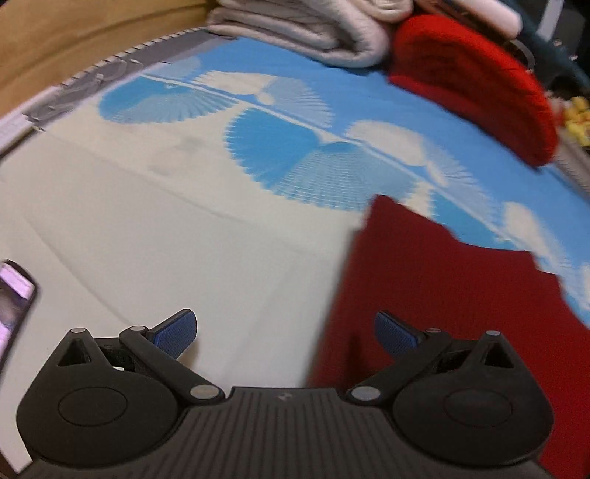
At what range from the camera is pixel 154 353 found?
7.6cm

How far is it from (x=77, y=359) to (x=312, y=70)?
676mm

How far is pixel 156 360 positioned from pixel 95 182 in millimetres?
293

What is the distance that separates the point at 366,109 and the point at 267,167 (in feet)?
0.934

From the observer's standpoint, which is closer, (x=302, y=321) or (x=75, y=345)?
(x=75, y=345)

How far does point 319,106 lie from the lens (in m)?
0.437

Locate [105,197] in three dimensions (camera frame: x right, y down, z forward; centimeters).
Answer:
(-20.2, -5.5, 25.7)

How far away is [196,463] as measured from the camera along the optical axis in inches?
1.46

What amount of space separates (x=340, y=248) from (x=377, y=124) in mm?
295

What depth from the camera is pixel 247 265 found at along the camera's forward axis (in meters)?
0.240

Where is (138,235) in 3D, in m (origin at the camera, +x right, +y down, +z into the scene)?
(-0.143, -0.010, 0.238)

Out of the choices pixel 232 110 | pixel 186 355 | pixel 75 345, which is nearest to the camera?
pixel 75 345

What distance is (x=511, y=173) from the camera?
489mm

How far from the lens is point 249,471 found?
0.121 feet

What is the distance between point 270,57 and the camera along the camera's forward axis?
1.857ft

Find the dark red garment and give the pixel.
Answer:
(460, 294)

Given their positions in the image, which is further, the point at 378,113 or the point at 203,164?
the point at 378,113

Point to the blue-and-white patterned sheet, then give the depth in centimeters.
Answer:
[184,220], 25.6 centimeters

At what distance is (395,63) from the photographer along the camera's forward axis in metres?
0.574
